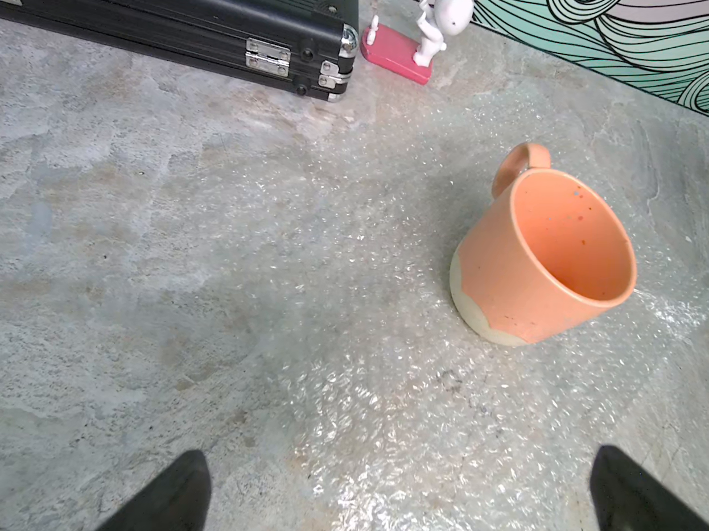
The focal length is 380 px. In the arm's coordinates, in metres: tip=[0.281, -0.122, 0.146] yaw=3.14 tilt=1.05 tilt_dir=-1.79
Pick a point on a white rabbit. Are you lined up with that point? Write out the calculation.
White rabbit: at (450, 7)
Spot straight below the gripper: (308, 474)
Gap right in the image ~ 0.071 m
Gap up in the image ~ 0.331 m
Image right, in the arm's axes = (cos(yaw), sin(yaw)) = (cos(3.14), sin(3.14)) = (-1.000, 0.002)
Image up, in the arm's axes = (-sin(yaw), cos(yaw)) = (-0.002, -1.000)
Move = gap right * image right + gap up * image up = 0.071 * (-1.000, 0.002) + 0.331 * (-0.002, -1.000) = (-0.072, -0.331) m
Target = tip + move = (0.281, -0.122) + (-0.072, -0.331) = (0.209, -0.453) m
Distance to move = sqrt((-0.072)**2 + (-0.331)**2) = 0.339 m
Lined up (within 0.02 m)? 0.339 >= 0.02, so no
